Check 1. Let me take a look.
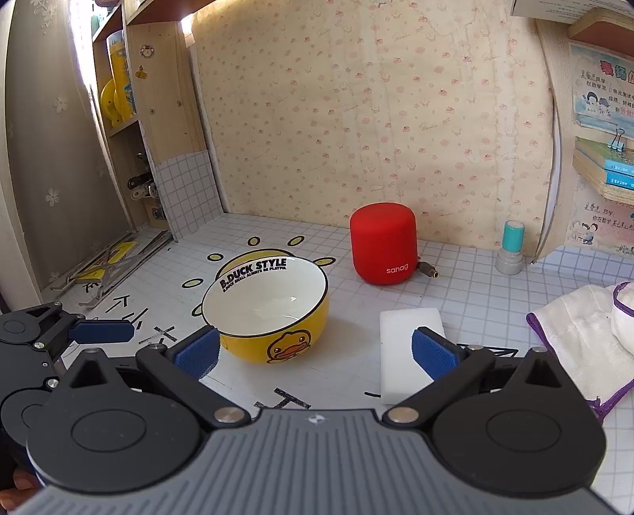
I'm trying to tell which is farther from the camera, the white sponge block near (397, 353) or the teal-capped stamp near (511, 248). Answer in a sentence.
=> For the white sponge block near (397, 353) versus the teal-capped stamp near (511, 248), the deeper object is the teal-capped stamp.
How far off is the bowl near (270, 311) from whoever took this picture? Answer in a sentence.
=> From the viewpoint of this photo, the bowl near (270, 311) is 30.7 cm away.
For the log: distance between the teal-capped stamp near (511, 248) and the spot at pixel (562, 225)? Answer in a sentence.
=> Measured point to point, the teal-capped stamp near (511, 248) and the spot at pixel (562, 225) are 8.0 cm apart.
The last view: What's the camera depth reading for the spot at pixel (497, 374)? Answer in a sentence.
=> From the lens, the spot at pixel (497, 374) is about 7.0 cm away.
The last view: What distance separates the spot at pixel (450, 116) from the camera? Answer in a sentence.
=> The spot at pixel (450, 116) appears at a camera distance of 31.0 cm.
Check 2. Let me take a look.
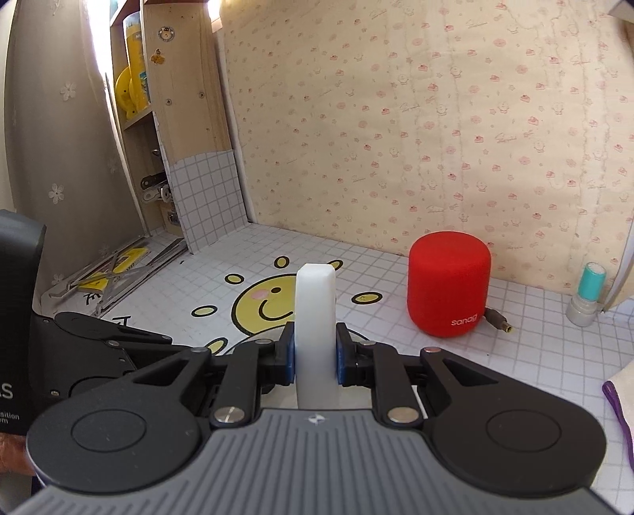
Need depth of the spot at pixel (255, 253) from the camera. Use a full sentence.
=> The distance from the camera to the spot at pixel (255, 253) comes out to 45.5 cm.
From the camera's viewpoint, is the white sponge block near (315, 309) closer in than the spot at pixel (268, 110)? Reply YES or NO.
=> YES
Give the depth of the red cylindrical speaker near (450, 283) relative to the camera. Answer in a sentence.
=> The estimated depth of the red cylindrical speaker near (450, 283) from the camera is 22.3 cm.
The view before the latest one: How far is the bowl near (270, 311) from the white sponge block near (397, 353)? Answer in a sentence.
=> The 3D distance between the bowl near (270, 311) and the white sponge block near (397, 353) comes to 13.8 cm.
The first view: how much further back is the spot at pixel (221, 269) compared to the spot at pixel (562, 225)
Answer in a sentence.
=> With the spot at pixel (562, 225) set to zero depth, the spot at pixel (221, 269) sits at 15.5 cm.
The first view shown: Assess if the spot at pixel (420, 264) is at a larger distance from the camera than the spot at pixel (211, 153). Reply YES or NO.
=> NO
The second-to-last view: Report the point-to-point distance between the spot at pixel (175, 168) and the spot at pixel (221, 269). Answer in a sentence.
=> The Euclidean distance from the spot at pixel (175, 168) to the spot at pixel (221, 269) measures 24.3 cm.
